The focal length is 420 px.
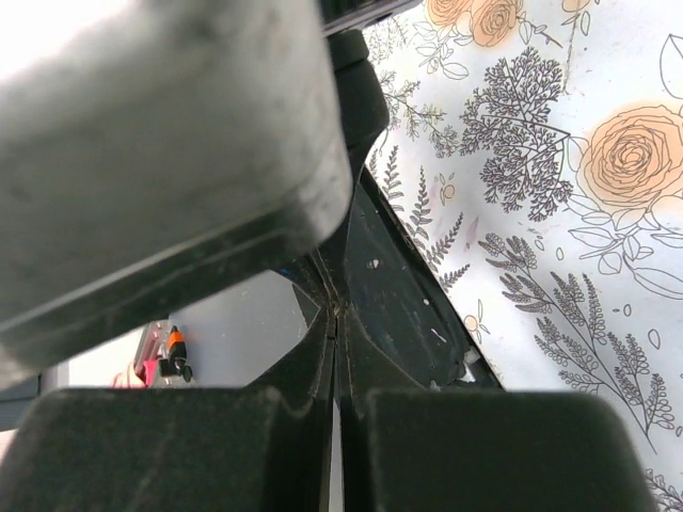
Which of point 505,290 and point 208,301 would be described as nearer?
point 505,290

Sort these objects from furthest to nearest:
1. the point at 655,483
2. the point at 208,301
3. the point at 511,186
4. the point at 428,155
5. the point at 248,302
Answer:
the point at 208,301 > the point at 248,302 > the point at 428,155 > the point at 511,186 > the point at 655,483

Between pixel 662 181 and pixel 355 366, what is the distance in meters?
0.141

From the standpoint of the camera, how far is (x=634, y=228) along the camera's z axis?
160mm

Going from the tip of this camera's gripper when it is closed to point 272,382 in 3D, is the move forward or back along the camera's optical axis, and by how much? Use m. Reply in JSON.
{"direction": "back", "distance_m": 0.068}

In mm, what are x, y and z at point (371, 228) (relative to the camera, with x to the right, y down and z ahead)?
(21, -22, 291)

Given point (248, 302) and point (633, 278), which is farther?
point (248, 302)

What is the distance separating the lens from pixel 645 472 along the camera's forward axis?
0.504ft

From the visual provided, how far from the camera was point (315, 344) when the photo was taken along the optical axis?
0.345ft

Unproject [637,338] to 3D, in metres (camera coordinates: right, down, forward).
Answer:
(0.112, 0.030, 0.157)

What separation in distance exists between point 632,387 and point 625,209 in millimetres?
69

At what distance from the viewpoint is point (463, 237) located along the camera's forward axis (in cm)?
22.5

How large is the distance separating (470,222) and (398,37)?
13.9 cm

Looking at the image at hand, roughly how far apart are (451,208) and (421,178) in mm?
31

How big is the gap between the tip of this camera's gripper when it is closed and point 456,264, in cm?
10.3

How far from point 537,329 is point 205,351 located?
470mm

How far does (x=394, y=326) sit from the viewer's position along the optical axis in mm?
269

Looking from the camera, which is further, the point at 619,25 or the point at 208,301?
the point at 208,301

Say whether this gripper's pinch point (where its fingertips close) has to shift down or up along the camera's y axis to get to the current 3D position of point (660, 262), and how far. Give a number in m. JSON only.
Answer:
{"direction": "up", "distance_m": 0.018}

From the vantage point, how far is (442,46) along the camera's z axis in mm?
241

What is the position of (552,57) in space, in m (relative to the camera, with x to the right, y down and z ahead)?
(0.096, -0.092, 0.188)

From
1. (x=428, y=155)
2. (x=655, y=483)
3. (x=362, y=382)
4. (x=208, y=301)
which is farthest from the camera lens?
(x=208, y=301)

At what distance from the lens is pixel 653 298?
15.4 cm

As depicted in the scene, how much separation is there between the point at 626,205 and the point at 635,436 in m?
0.088

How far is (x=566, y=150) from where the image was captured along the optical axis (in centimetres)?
18.2

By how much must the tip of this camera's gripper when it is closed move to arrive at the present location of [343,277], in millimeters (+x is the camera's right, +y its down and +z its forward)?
(2, -13, 7)

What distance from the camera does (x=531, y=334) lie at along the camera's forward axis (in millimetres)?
191
